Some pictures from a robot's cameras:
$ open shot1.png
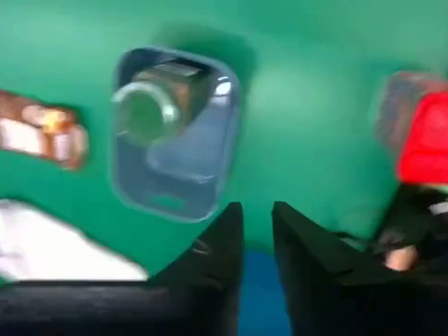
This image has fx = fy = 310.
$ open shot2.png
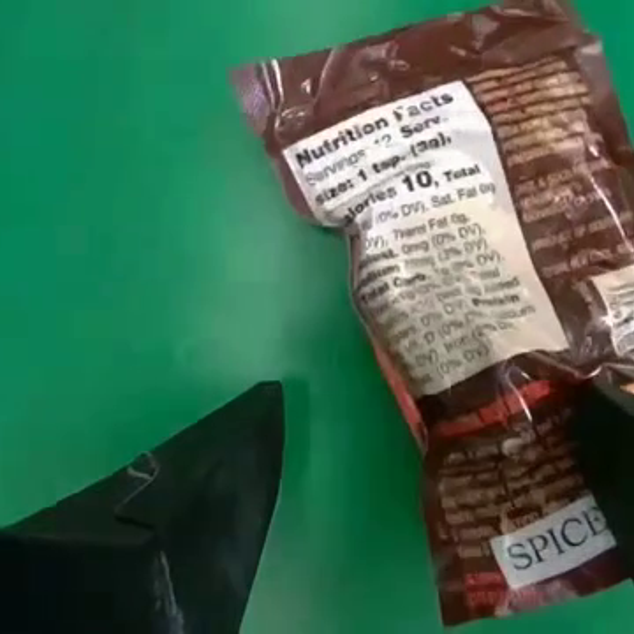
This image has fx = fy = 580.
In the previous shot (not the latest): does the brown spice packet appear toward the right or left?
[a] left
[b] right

a

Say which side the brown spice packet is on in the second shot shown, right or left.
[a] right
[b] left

a

